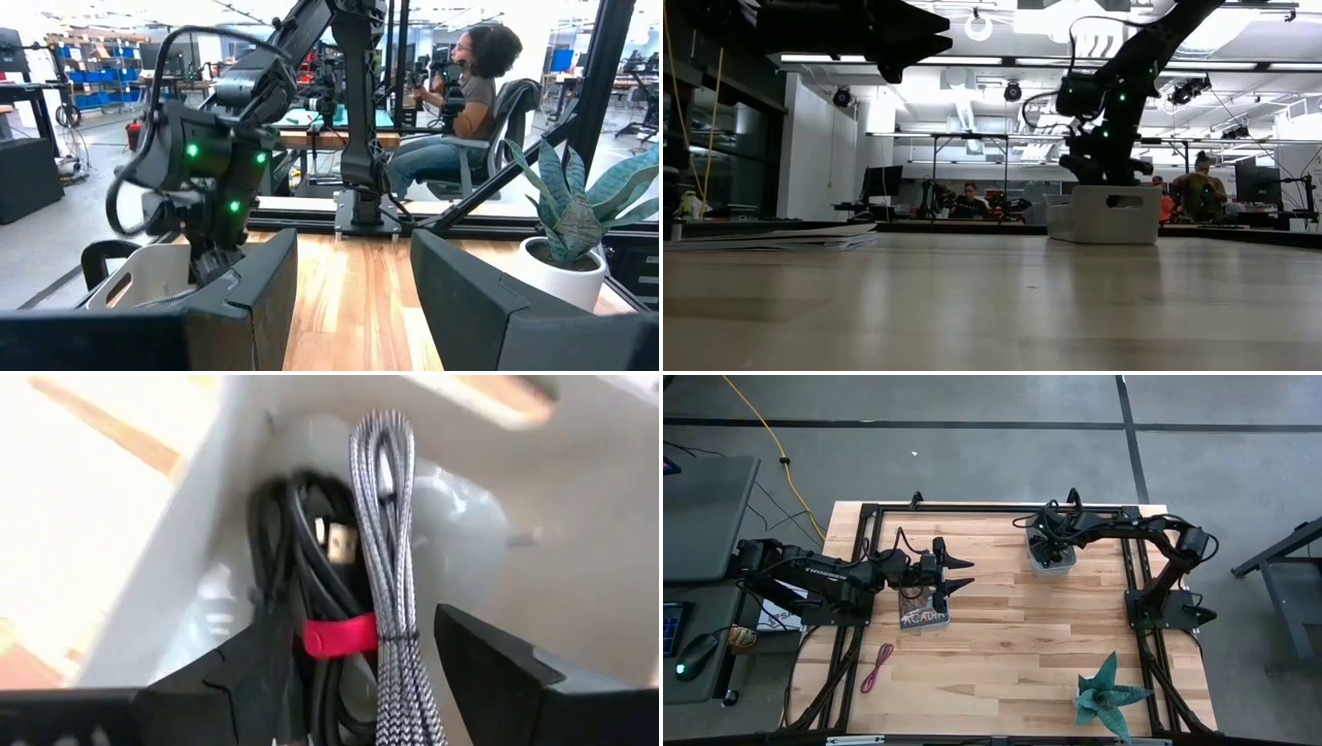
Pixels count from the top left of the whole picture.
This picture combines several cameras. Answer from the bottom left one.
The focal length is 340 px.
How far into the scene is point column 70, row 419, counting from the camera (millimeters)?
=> Close to 151 mm.
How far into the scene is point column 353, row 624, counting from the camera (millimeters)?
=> Close to 108 mm.
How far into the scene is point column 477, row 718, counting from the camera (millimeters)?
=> Close to 79 mm.
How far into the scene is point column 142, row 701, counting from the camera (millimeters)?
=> Close to 35 mm.
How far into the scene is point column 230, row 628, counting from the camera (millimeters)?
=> Close to 151 mm.
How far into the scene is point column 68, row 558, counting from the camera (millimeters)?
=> Close to 148 mm.
